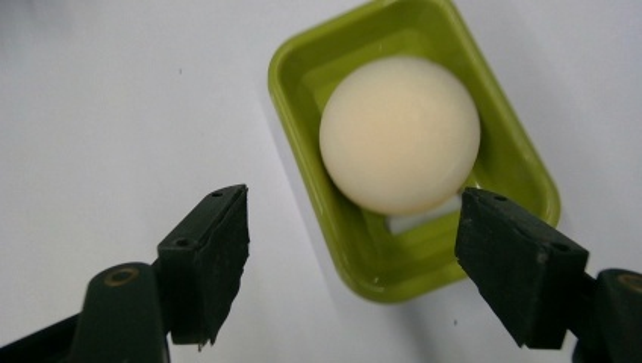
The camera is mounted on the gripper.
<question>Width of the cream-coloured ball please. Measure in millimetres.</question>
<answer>I'd estimate 64 mm.</answer>
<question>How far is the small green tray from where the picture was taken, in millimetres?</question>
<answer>I'd estimate 133 mm.</answer>
